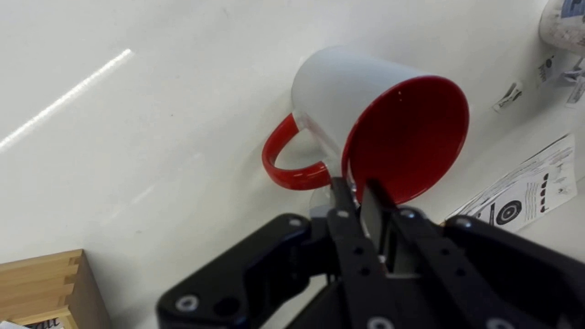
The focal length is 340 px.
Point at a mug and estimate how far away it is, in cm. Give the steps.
Position in the image: (395, 129)
Endpoints: (293, 110), (454, 159)
Size in pixels = √((454 - 293)² + (159 - 110)²) = 168 px
Real size ≈ 12.2 cm
Depth = focal length × real size / size in pixels = 340 × 12.2 / 168 = 24.7 cm
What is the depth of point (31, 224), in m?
0.259
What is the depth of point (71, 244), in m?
0.279
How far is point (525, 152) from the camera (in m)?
0.436
